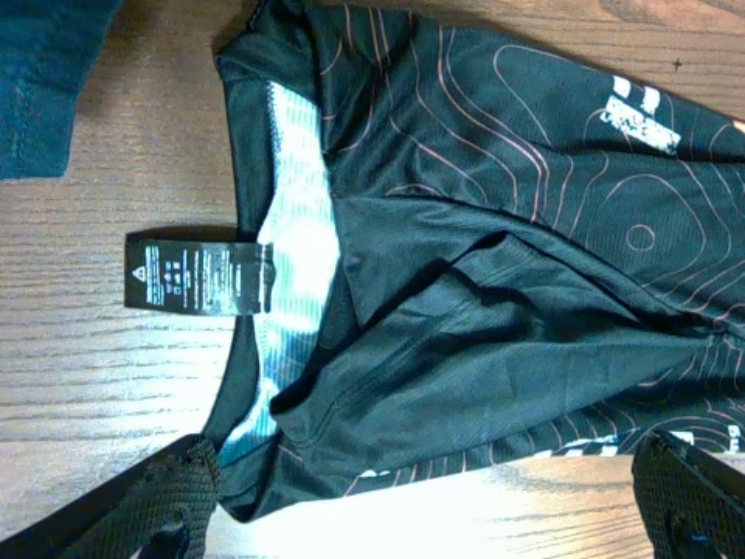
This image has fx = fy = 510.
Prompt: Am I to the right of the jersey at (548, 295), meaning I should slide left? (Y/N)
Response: N

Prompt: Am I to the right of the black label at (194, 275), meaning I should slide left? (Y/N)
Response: Y

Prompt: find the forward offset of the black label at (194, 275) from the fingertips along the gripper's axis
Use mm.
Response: 109 mm forward.

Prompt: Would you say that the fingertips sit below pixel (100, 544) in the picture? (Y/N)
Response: N.

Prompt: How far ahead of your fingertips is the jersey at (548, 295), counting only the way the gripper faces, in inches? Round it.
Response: 6 in forward.

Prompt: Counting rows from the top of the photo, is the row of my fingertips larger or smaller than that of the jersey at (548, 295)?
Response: Larger.

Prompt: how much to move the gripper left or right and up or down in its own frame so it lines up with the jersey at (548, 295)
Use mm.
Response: 60 mm right, 44 mm down.

